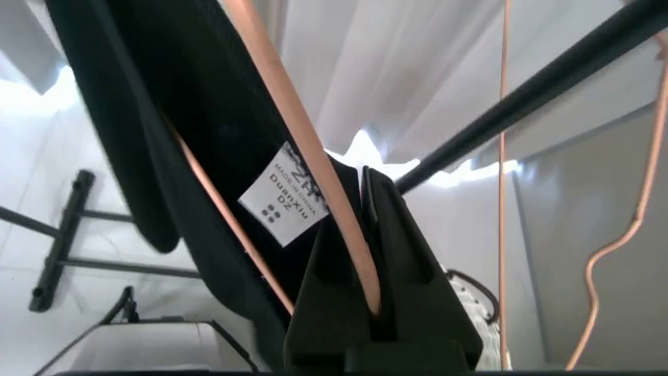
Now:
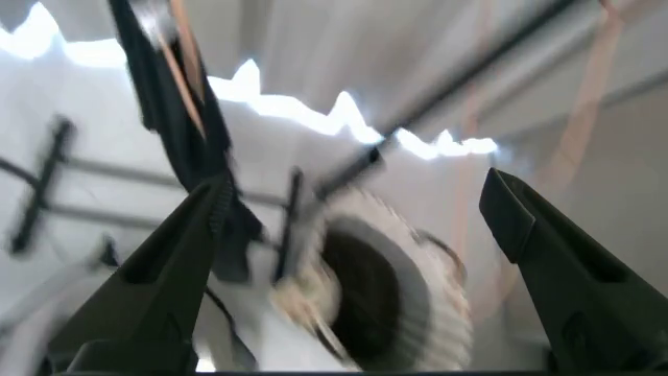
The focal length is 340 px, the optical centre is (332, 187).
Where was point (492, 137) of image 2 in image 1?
[516, 159]
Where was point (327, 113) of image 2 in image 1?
[343, 153]
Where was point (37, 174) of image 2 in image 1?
[58, 226]
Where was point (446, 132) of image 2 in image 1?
[468, 161]
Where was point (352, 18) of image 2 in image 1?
[363, 55]
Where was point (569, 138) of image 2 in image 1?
[598, 156]
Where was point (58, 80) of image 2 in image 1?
[82, 135]
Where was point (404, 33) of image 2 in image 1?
[417, 66]
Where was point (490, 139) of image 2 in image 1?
[514, 161]
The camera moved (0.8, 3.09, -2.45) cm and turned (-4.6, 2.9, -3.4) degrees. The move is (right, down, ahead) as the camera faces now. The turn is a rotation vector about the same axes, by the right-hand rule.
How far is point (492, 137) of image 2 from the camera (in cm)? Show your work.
Match in image 1: (516, 159)
Lens distortion: small
Corrected for the turn = (516, 159) rotated by (4.6, -2.9, 3.4) degrees = (498, 143)
Disparity in x = 498 - 492 = 6 px, too small to triangulate
Depth by eye ≈ 142.9 cm
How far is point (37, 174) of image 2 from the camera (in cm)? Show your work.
Match in image 1: (58, 226)
Lens distortion: too large to triangulate
Depth by eye ≈ 94.4 cm
